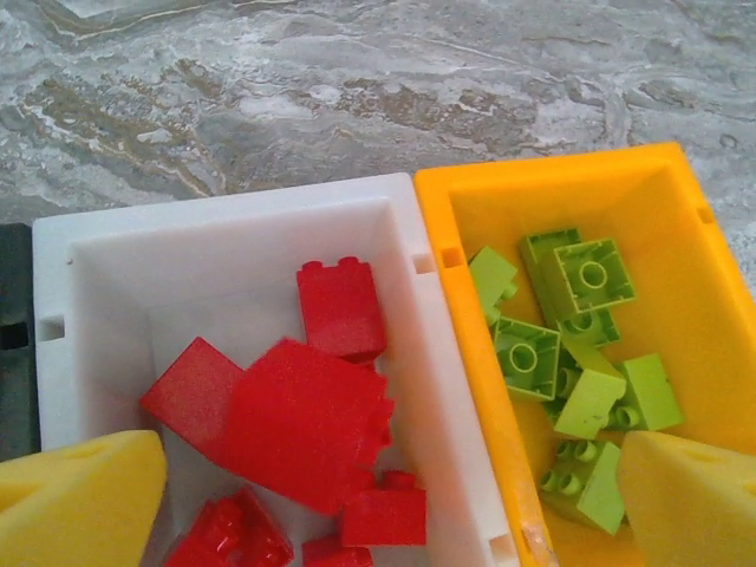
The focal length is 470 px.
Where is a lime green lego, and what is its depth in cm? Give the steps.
Pixel: (581, 489)
Endpoints: (574, 520), (602, 441)
Apparent size = sqrt((602 - 574)**2 + (520 - 441)**2) = 84 px
Real size ~ 3.6 cm
Depth = focal length * real size / apparent size = 470 * 3.6 / 84 = 20.1 cm
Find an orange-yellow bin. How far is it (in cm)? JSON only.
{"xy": [639, 197], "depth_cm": 20.2}
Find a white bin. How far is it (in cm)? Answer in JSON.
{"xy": [137, 280], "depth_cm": 17.0}
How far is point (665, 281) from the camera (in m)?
0.20
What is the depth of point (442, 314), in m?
0.15
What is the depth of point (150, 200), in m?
0.23
